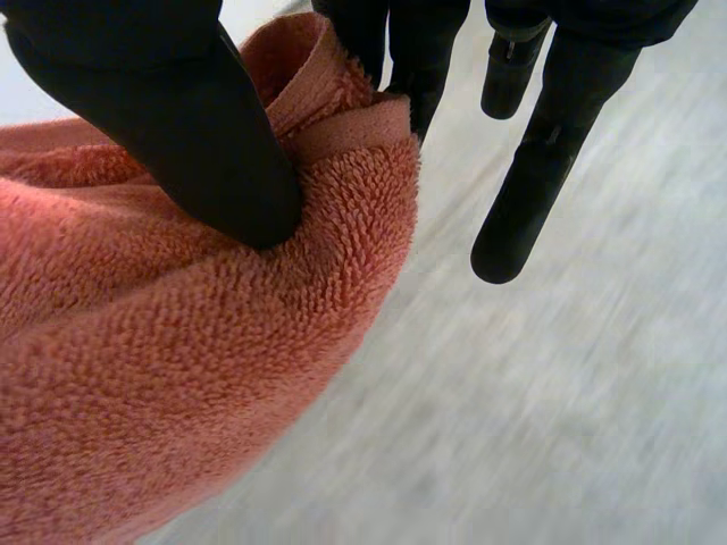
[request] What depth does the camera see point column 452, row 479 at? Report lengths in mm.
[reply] 529 mm.
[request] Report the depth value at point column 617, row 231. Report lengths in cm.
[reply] 62.6 cm.
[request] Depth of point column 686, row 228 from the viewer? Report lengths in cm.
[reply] 61.2 cm.
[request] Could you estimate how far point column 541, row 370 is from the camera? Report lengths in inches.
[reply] 22.2 in.
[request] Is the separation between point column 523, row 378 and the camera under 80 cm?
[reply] Yes.
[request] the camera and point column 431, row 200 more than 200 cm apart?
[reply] No.
